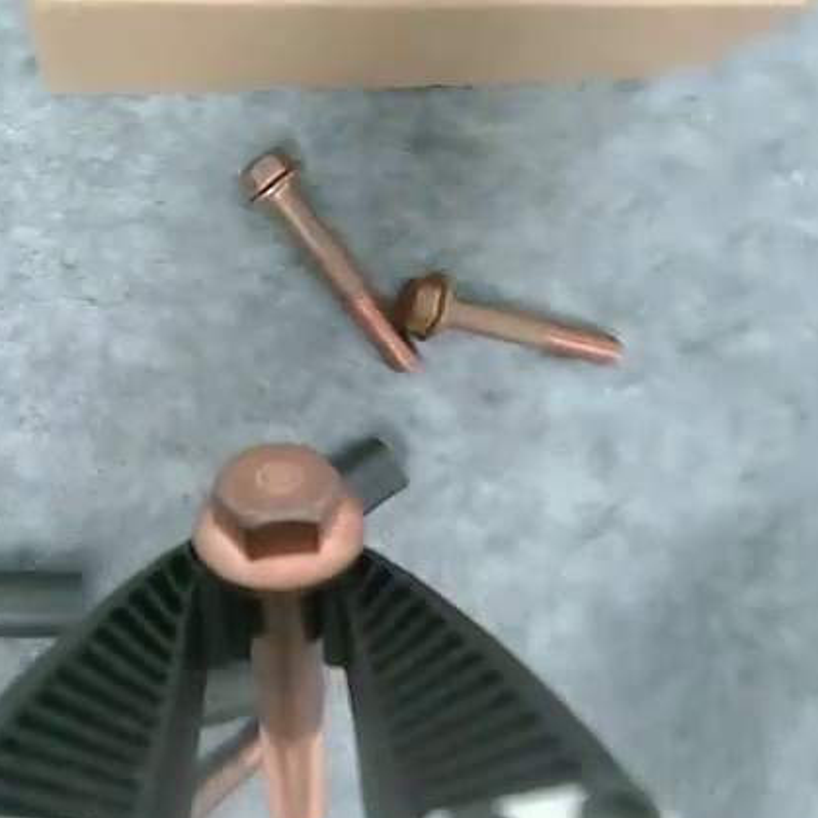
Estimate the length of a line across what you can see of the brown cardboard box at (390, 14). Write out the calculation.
Physical size ≈ 18.5 cm
Edge pixels: (30, 14), (797, 14)
Size in the image = 797 − 30 = 767 px
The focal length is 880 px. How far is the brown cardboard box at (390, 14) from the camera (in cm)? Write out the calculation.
Depth = focal length × physical size ÷ size in the image = 880 × 18.5 ÷ 767 = 21.2 cm
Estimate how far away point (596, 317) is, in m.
0.287
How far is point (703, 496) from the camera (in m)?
0.303
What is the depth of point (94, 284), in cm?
24.7
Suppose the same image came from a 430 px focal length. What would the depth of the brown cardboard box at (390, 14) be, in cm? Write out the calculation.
Depth = focal length × physical size ÷ size in the image = 430 × 18.5 ÷ 767 = 10.4 cm
